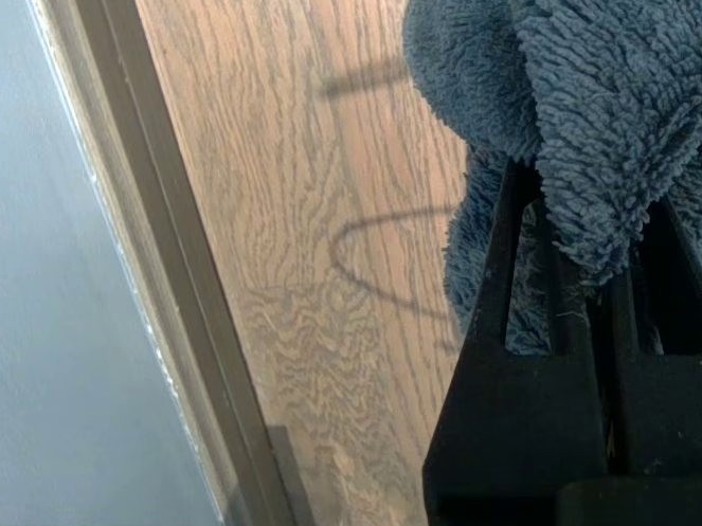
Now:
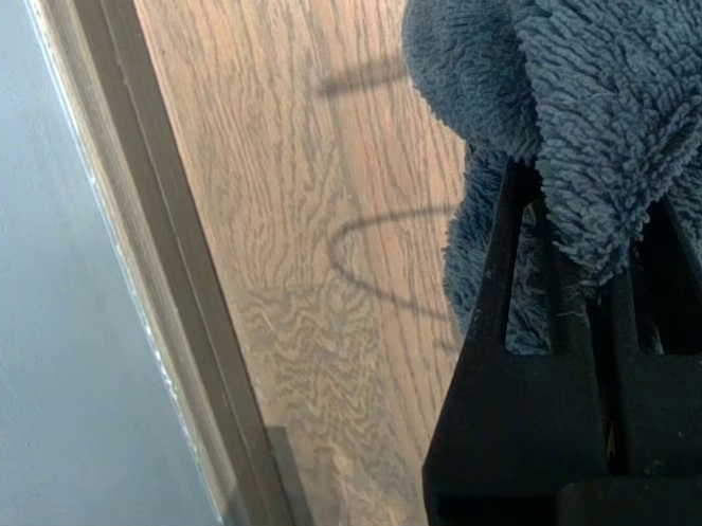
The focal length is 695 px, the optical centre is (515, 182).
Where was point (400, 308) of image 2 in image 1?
[401, 308]
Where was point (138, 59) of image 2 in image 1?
[139, 58]
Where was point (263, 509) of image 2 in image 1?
[264, 509]
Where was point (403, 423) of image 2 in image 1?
[404, 423]
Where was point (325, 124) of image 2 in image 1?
[326, 123]
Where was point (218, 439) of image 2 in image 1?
[219, 438]
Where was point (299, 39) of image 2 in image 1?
[300, 38]
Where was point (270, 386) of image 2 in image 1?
[271, 385]
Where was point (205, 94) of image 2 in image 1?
[207, 93]
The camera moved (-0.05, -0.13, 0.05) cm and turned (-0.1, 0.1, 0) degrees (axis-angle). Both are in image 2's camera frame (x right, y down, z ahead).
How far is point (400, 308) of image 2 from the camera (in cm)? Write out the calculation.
Same point in image 1: (401, 308)
Lens distortion: small
Without the rotation = (401, 308) rotated by (0.1, -0.1, 0) degrees = (400, 307)
Parallax in y = 307 - 308 = -1 px, too small to triangulate
Depth ≈ 56.2 cm
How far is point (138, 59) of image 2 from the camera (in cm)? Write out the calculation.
Same point in image 1: (139, 58)
Lens distortion: small
Without the rotation = (139, 58) rotated by (0.1, -0.1, 0) degrees = (137, 57)
Parallax in y = 57 - 59 = -2 px, too small to triangulate
Depth ≈ 46.4 cm
